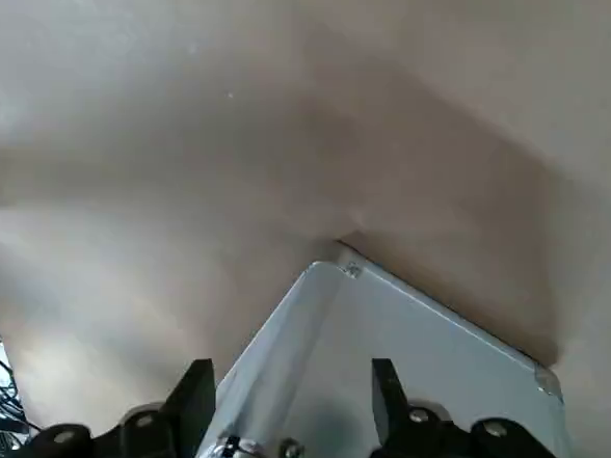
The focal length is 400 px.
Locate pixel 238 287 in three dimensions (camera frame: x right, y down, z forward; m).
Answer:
(-0.047, 0.041, 0.284)

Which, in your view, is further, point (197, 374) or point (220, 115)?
point (220, 115)

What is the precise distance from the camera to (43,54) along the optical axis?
0.216 meters

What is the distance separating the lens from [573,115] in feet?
0.485

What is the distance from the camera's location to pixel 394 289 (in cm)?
21.1

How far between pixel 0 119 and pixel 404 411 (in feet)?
0.963

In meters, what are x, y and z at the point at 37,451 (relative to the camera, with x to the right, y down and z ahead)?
(-0.062, 0.052, 0.095)

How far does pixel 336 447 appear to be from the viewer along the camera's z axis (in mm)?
145

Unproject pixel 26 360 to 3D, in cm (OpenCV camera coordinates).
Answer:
(-37.4, 17.7, 54.5)

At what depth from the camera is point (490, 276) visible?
0.206 meters

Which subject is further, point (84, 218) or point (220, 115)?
point (84, 218)

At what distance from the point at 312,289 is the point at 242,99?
9.6 cm

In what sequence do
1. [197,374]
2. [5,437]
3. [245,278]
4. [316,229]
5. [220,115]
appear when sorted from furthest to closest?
1. [5,437]
2. [245,278]
3. [316,229]
4. [220,115]
5. [197,374]

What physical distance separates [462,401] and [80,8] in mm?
256

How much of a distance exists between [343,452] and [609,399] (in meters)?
0.188

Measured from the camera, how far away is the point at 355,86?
0.170m

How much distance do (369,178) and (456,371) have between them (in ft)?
0.338

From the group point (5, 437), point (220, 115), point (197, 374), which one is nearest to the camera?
point (197, 374)

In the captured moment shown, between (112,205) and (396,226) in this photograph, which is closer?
(396,226)

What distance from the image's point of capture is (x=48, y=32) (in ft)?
0.675

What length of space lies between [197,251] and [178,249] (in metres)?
0.016

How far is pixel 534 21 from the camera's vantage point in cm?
13.5

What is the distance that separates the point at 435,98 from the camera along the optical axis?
161 millimetres
